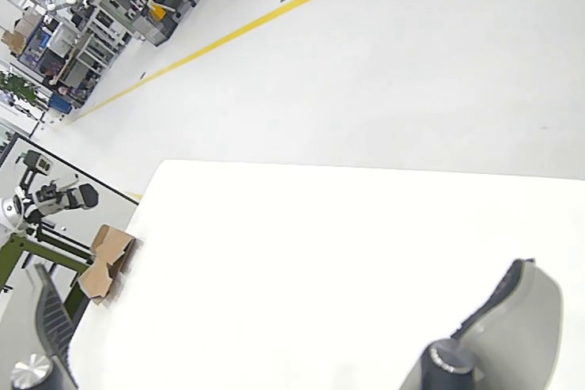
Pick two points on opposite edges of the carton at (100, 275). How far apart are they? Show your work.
Real size ≈ 15.6 cm
Edge pixels: (90, 300), (121, 230)
Apparent size = √((121 - 90)² + (300 - 230)²) = 77 px
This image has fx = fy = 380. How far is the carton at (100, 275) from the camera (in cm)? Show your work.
Depth = focal length × real size / apparent size = 380 × 15.6 / 77 = 77.0 cm
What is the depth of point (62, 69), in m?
4.945
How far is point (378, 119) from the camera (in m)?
1.382
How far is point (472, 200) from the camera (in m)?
0.310
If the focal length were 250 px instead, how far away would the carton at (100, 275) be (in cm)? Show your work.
Depth = focal length × real size / apparent size = 250 × 15.6 / 77 = 50.6 cm
